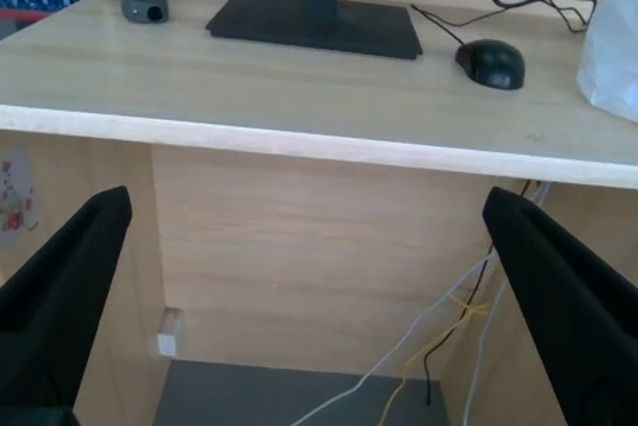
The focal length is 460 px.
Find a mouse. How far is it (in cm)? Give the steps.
Position in the image: (490, 57)
Edge pixels: (455, 57), (524, 69)
Size in pixels = sqrt((524 - 455)**2 + (69 - 57)**2) = 70 px
True size ~ 6.6 cm
Depth = focal length * true size / size in pixels = 460 * 6.6 / 70 = 43.4 cm
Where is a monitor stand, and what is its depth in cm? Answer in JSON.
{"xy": [313, 21], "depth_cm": 49.7}
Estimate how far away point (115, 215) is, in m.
0.116
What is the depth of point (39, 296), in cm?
8.9
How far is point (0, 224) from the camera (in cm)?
39.6
